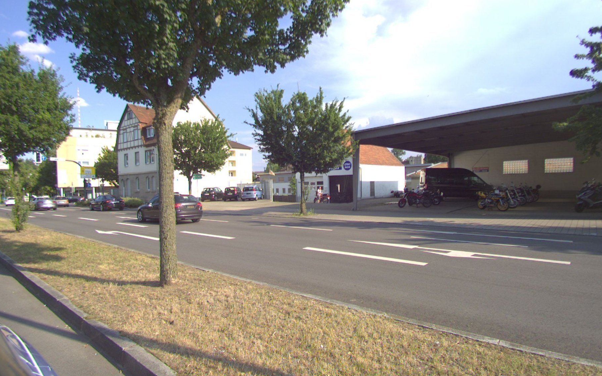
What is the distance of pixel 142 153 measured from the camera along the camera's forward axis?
38.1 metres

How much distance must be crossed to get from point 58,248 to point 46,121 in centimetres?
501

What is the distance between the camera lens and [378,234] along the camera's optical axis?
10962mm

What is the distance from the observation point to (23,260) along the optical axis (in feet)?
21.6

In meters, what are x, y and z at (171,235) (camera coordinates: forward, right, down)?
(11.48, -4.55, 1.62)

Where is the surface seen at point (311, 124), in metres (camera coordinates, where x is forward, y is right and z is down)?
(17.71, 0.53, -3.29)

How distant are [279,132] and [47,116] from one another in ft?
35.6

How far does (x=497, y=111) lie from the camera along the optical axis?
16.0 m

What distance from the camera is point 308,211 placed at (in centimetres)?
2194

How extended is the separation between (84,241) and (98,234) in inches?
110

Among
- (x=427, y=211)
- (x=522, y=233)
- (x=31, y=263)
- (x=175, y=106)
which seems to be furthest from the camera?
(x=427, y=211)

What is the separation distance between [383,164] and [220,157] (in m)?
19.1

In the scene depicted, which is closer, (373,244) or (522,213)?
(373,244)

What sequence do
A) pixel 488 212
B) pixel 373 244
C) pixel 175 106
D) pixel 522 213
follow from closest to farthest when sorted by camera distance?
pixel 175 106 → pixel 373 244 → pixel 522 213 → pixel 488 212

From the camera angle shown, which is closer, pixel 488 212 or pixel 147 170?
pixel 488 212

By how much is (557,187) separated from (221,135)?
2946cm

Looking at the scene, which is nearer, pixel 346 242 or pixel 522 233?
pixel 346 242

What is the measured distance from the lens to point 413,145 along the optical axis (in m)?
26.5

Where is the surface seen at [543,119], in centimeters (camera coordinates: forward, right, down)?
(1818, 1300, -359)

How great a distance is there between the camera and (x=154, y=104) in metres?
4.22

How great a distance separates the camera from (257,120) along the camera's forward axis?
19.4m

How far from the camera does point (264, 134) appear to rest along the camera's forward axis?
1981 centimetres

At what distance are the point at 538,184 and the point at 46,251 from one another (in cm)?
3632
